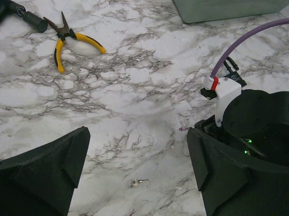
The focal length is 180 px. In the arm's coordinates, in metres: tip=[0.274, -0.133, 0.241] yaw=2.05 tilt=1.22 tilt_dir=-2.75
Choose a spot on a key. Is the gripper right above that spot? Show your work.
Key: at (138, 181)
Spot straight below the gripper: (117, 155)
Offset right in the image: about 0.044 m
Offset up in the image: about -0.051 m
Image right, in the arm's axes = (cos(yaw), sin(yaw)) = (cos(2.05), sin(2.05)) = (-0.461, 0.887)
Image up, in the arm's axes = (-sin(yaw), cos(yaw)) = (-0.887, -0.461)
Move = offset right * image right + offset up * image up = 0.044 * (-0.461, 0.887) + (-0.051) * (-0.887, -0.461) = (0.025, 0.063) m
Target = tip + move = (0.274, -0.133) + (0.025, 0.063) = (0.299, -0.070) m
Length of the move = sqrt(0.025^2 + 0.063^2) = 0.068 m
Lined up (within 0.02 m)? 0.068 >= 0.02, so no
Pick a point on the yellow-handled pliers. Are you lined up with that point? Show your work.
Yellow-handled pliers: at (59, 48)
Spot straight below the gripper: (117, 155)
Offset right in the image: about -0.139 m
Offset up in the image: about 0.223 m
Image right, in the arm's axes = (cos(yaw), sin(yaw)) = (cos(2.05), sin(2.05)) = (-0.461, 0.887)
Image up, in the arm's axes = (-sin(yaw), cos(yaw)) = (-0.887, -0.461)
Move = offset right * image right + offset up * image up = -0.139 * (-0.461, 0.887) + 0.223 * (-0.887, -0.461) = (-0.134, -0.226) m
Target = tip + move = (0.274, -0.133) + (-0.134, -0.226) = (0.140, -0.359) m
Length of the move = sqrt((-0.134)^2 + (-0.226)^2) = 0.263 m
Lined up (within 0.02 m)? 0.263 >= 0.02, so no
